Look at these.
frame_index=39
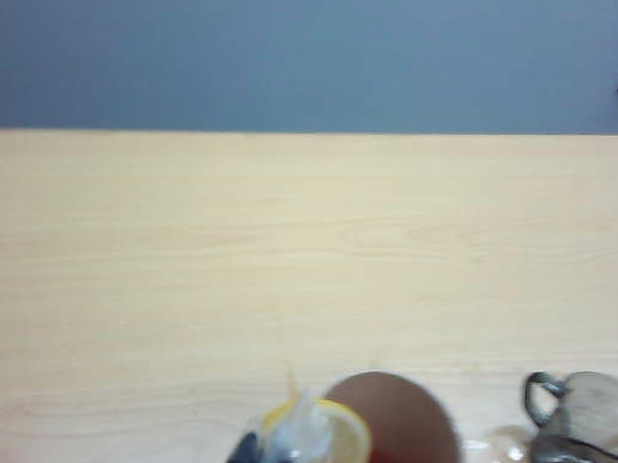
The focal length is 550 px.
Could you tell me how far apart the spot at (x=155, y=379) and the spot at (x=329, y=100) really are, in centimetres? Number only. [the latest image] 125
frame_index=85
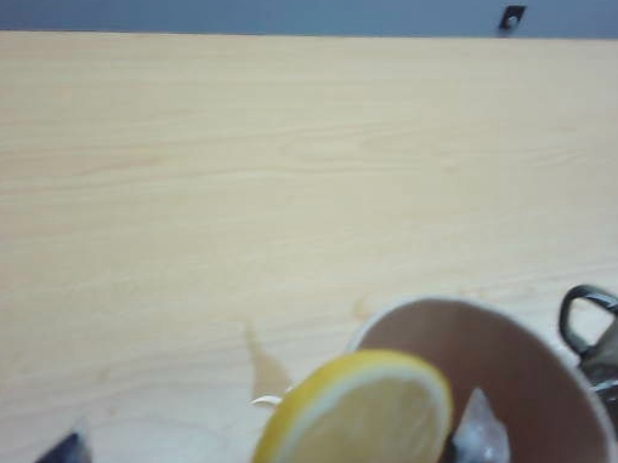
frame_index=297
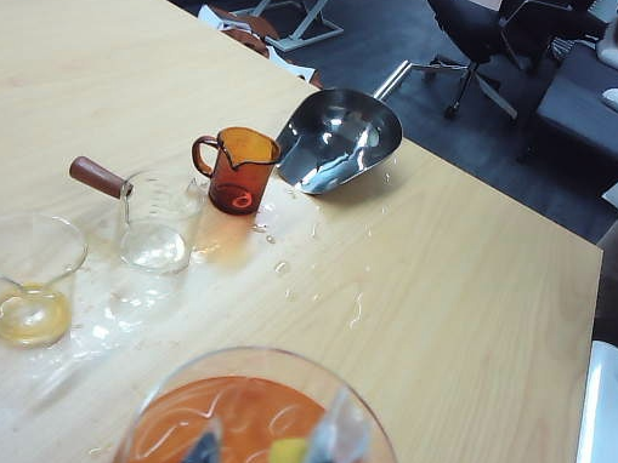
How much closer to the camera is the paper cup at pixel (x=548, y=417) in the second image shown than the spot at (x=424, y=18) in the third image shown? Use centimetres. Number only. 379
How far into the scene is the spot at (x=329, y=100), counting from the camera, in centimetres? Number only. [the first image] 151
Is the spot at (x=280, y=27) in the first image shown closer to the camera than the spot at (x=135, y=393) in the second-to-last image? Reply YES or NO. NO
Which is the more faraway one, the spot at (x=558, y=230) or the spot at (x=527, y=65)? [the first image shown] spot at (x=527, y=65)
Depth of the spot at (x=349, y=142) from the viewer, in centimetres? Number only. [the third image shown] 64
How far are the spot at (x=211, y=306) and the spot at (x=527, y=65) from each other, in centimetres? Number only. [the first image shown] 177
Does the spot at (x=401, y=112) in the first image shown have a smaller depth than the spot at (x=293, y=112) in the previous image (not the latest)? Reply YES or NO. NO
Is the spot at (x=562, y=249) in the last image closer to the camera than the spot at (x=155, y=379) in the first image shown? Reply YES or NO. NO
